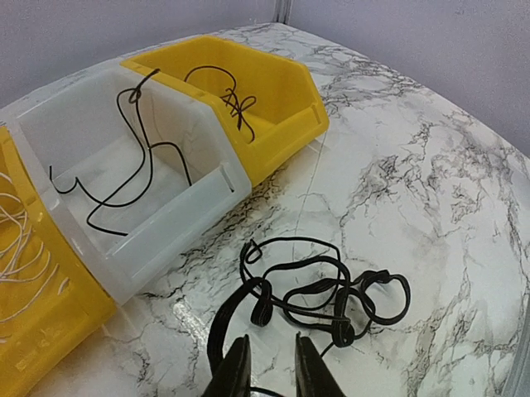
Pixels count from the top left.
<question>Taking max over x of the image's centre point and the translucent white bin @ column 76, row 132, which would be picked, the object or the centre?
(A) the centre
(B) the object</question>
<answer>(A)</answer>
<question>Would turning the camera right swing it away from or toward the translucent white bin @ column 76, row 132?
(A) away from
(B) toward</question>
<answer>(A)</answer>
